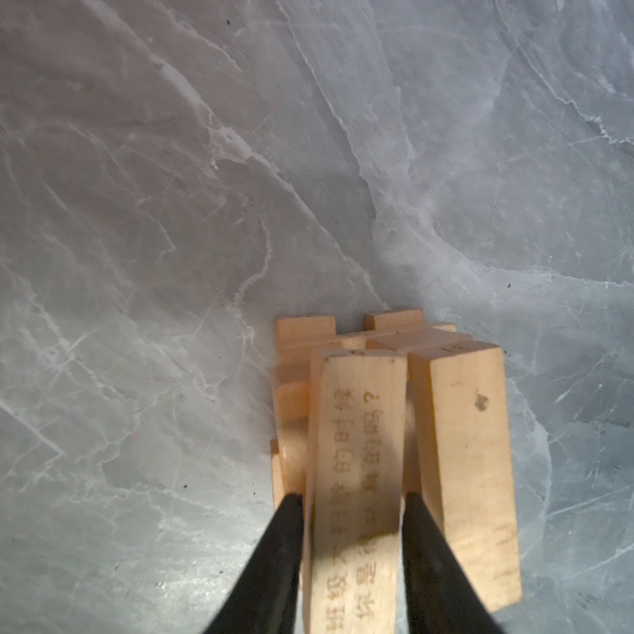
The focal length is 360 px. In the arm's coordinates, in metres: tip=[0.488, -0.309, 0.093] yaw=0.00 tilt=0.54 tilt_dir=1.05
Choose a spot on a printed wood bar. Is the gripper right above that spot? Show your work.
Printed wood bar: at (356, 379)
Where the gripper would land: (350, 515)
Offset right in the image ≈ 0.002 m
Offset up in the image ≈ 0.033 m
Image right, in the arm's axes = (cos(yaw), sin(yaw)) = (cos(0.00), sin(0.00)) = (1.000, 0.000)
Image up, in the arm's axes = (-sin(yaw), cos(yaw)) = (0.000, 1.000)
Move = offset right × image right + offset up × image up = 0.002 × (1.000, 0.000) + 0.033 × (0.000, 1.000) = (0.002, 0.033) m
Goal = tip + move = (0.488, -0.309) + (0.002, 0.033) = (0.490, -0.276) m
Distance to move = √(0.002² + 0.033²) = 0.033 m
Lined up (within 0.02 m)? 0.033 ≥ 0.02, so no
